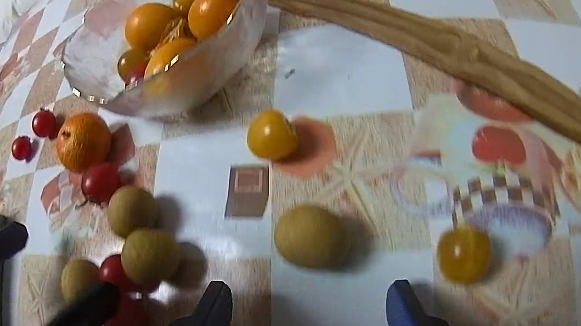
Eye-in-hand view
the long curved wooden stick at 457,53 depth - 13.9 cm
the small orange fruit at 271,137 width estimate - 2.1 cm
depth of the small orange fruit at 271,137 - 13.8 cm
